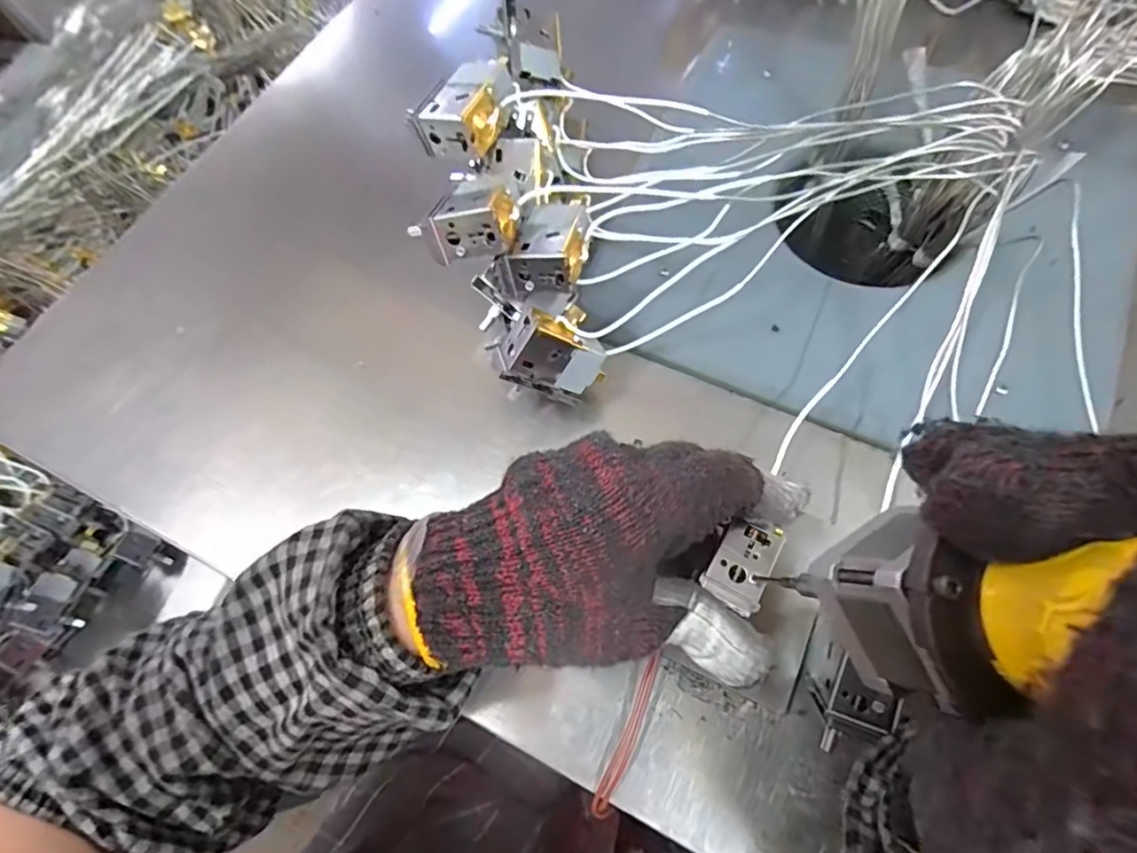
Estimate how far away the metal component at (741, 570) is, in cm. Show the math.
Edge pixels: (779, 528), (732, 610)
True size ≈ 3.7 cm
Size in the image = √((779 - 732)² + (610 - 528)²) = 95 px
Focal length ≈ 560 px
Distance from the camera = focal length · true size / size in the image = 560 · 3.7 / 95 = 21.8 cm
